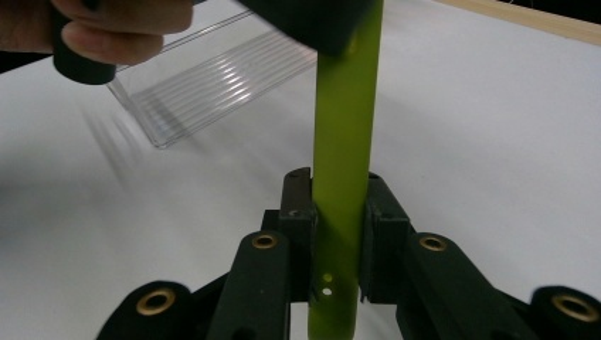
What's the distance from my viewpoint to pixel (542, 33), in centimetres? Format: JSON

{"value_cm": 30.7}

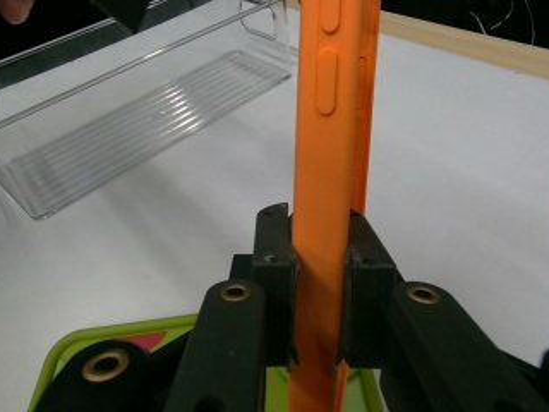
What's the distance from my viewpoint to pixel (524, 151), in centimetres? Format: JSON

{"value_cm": 25.0}

